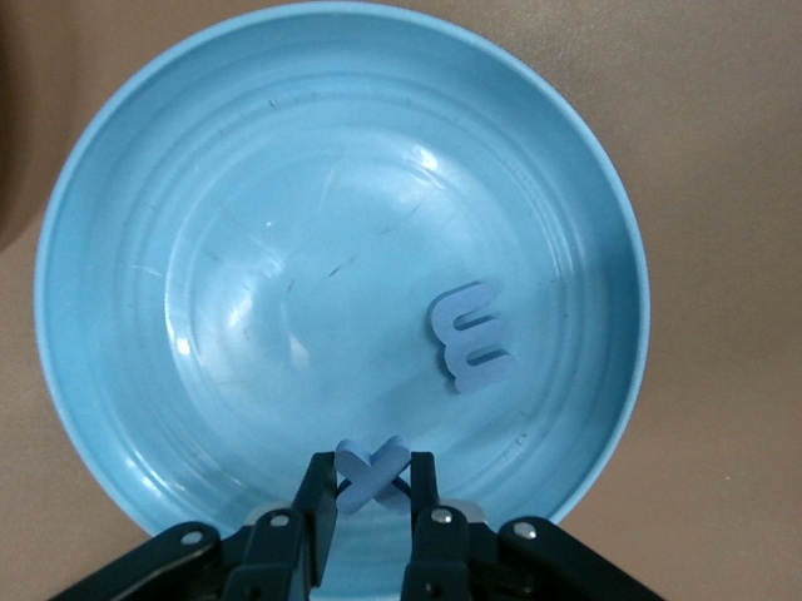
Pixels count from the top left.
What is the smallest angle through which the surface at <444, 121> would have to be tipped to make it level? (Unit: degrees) 22°
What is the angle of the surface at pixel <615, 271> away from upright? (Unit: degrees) 43°
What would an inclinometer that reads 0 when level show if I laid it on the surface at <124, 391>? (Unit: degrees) 24°
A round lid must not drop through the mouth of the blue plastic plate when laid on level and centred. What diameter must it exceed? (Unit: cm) 19.2 cm
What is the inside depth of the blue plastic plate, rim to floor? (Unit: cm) 2.3 cm
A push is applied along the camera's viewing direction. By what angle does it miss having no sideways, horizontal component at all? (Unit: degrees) 10°
